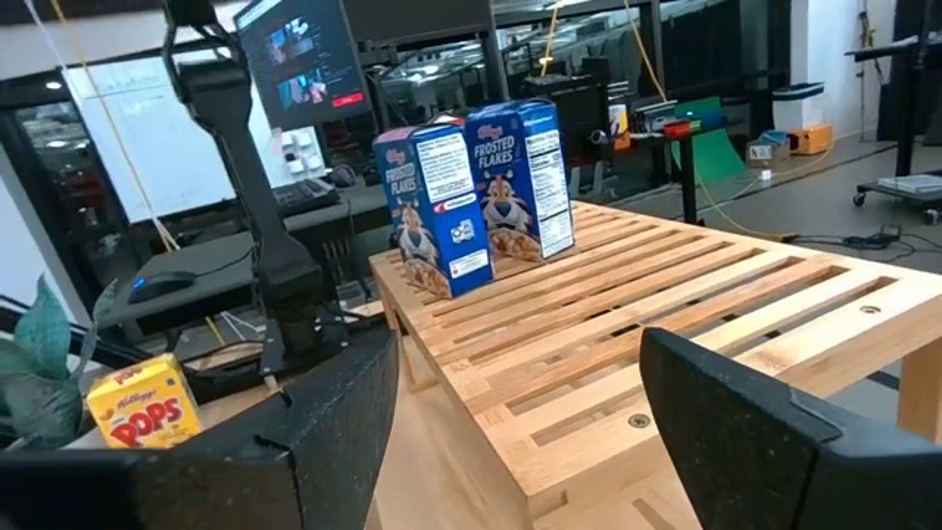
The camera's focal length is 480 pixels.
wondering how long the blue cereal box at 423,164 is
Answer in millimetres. 126 mm
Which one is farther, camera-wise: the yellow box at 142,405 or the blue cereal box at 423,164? the yellow box
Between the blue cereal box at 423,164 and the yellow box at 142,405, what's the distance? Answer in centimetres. 37.6 cm
